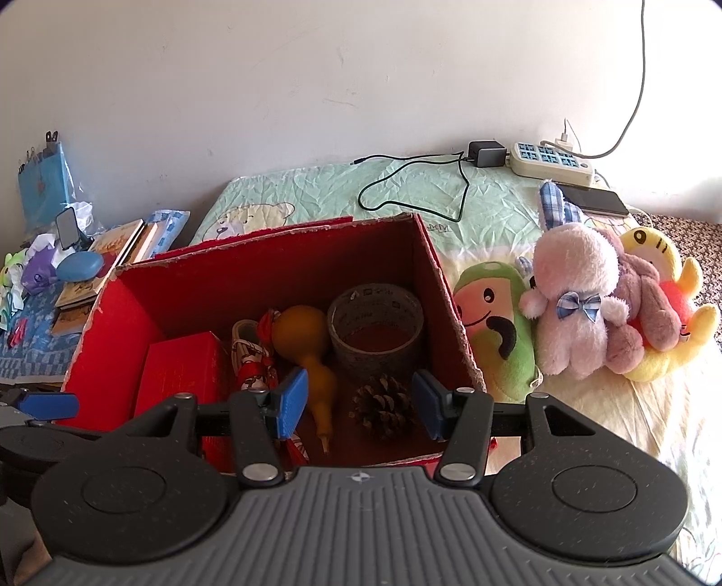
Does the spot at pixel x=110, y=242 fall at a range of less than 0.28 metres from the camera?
no
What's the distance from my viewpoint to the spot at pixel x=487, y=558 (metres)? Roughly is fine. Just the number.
0.03
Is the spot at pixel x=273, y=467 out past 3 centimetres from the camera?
yes
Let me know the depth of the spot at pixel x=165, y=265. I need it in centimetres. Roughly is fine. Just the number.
27
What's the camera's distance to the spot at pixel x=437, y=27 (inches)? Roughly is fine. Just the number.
17
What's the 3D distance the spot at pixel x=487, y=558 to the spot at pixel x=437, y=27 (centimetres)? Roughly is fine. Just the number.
66
